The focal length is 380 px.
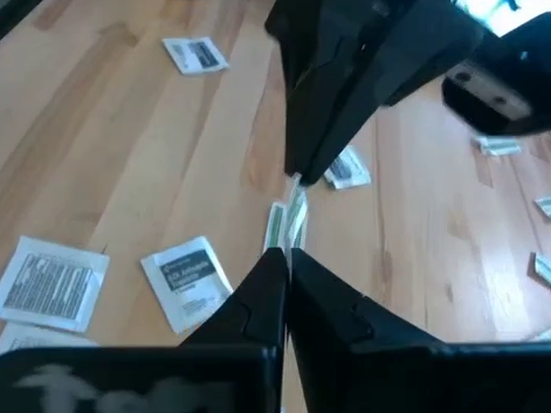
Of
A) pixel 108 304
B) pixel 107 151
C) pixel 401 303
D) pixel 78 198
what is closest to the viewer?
pixel 108 304

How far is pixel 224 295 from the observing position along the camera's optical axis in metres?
0.271

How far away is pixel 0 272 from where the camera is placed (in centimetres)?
22.3

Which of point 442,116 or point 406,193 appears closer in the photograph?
point 406,193

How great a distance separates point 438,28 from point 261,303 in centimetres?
11.8

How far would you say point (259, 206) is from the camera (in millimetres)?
324

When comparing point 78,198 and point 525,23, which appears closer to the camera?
point 525,23

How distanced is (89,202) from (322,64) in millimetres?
207

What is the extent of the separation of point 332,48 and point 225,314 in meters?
0.104

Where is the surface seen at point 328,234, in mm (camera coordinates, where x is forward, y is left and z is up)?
(337, -45, -24)

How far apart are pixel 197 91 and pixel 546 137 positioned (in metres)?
0.547

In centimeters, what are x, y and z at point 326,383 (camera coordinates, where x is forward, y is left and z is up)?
(7.2, -1.0, -3.3)

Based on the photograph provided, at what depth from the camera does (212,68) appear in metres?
0.394

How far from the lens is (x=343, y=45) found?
13.5cm

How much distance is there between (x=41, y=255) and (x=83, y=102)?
141 millimetres

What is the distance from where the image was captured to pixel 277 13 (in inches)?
6.33

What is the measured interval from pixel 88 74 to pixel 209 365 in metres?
0.361

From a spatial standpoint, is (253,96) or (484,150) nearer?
(253,96)

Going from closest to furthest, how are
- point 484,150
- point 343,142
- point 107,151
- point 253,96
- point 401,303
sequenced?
point 343,142
point 107,151
point 401,303
point 253,96
point 484,150

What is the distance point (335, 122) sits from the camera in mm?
134

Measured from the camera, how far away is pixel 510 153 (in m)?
0.533

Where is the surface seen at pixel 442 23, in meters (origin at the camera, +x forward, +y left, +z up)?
(0.134, -0.058, 0.064)

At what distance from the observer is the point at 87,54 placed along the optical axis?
0.340 metres
